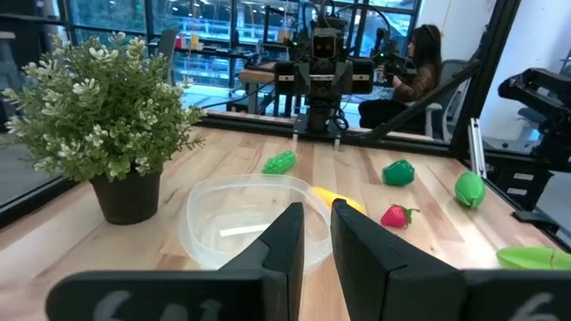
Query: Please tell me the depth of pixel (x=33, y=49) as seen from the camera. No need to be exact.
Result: 298 centimeters
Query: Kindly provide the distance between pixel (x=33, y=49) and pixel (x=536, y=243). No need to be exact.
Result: 416 centimeters
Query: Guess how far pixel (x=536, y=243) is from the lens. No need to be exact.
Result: 43 centimeters
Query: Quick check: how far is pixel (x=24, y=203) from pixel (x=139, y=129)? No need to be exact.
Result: 21 centimeters
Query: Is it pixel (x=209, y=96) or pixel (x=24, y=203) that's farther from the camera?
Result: Pixel (x=209, y=96)
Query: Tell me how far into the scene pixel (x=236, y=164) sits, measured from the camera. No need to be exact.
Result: 58 centimeters
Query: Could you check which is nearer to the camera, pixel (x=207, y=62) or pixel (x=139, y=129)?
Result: Pixel (x=139, y=129)
